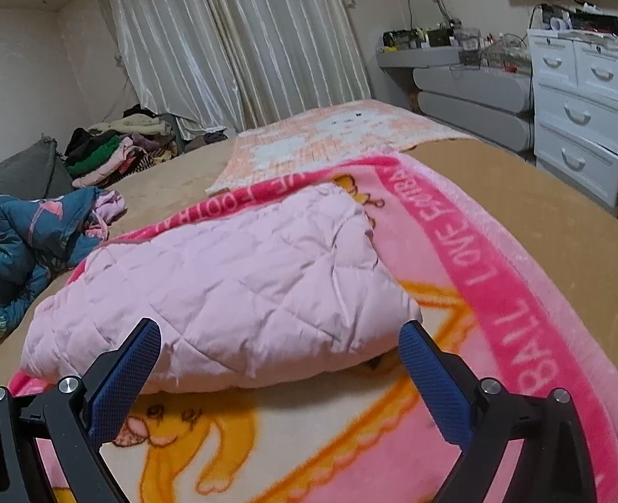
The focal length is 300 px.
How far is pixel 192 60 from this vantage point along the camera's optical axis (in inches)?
83.07

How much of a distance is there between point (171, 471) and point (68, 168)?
238.4 cm

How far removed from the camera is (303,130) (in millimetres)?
1219

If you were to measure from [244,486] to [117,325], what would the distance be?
216mm

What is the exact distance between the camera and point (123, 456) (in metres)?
0.22

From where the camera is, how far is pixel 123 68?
80.02 inches

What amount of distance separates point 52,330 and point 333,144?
2.936ft

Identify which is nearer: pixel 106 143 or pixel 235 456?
pixel 235 456

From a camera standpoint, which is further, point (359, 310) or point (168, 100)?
point (168, 100)

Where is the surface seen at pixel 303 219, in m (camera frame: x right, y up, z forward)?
(-0.007, 0.040, 0.368)

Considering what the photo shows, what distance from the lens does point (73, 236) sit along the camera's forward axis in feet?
2.45

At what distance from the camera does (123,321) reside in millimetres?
271

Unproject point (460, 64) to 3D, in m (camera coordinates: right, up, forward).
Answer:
(1.108, 1.287, 1.569)

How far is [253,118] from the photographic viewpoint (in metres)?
2.47

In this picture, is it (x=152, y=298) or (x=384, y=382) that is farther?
(x=152, y=298)

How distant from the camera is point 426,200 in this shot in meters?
0.48

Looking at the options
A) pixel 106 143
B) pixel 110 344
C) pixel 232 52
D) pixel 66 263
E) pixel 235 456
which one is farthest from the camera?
pixel 232 52

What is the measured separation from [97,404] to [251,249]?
10.85 inches

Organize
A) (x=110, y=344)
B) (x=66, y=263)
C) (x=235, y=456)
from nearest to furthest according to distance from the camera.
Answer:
(x=235, y=456), (x=110, y=344), (x=66, y=263)

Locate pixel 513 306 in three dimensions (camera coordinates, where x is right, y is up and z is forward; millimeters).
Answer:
(234, -63, 272)

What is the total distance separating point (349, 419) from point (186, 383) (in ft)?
0.53

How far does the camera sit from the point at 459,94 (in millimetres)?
1446

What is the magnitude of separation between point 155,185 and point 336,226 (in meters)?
1.18
